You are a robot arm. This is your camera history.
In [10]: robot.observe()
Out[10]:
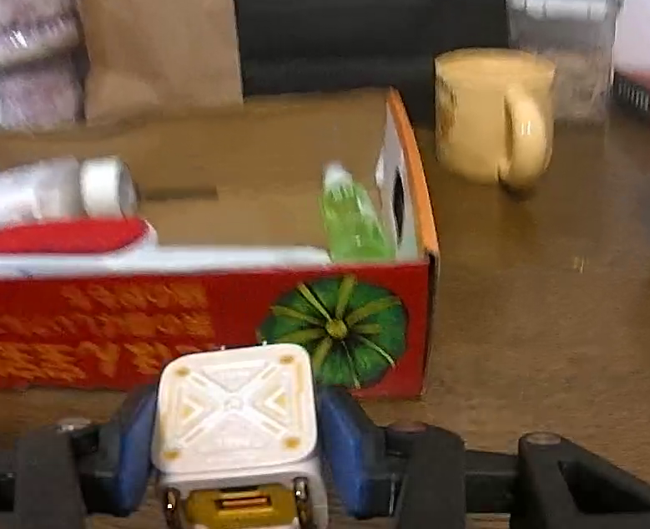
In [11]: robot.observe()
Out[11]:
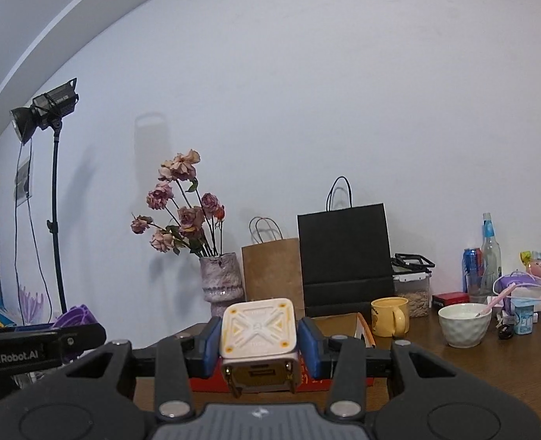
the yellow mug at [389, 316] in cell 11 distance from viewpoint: 23.5 inches
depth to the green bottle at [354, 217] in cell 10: 14.0 inches
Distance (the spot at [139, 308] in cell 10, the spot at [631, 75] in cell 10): 21.6 inches
